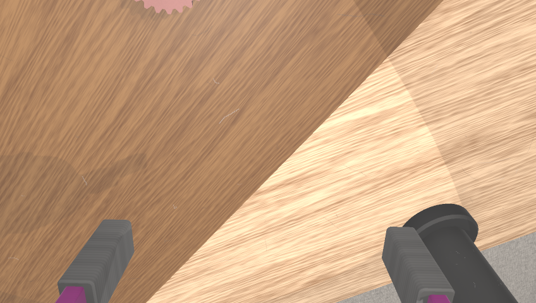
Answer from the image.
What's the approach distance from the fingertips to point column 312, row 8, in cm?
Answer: 19.7
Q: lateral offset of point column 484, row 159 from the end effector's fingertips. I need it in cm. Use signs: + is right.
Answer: 23.1
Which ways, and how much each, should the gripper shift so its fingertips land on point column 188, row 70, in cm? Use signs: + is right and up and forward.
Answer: [-5.8, 2.0, 19.4]
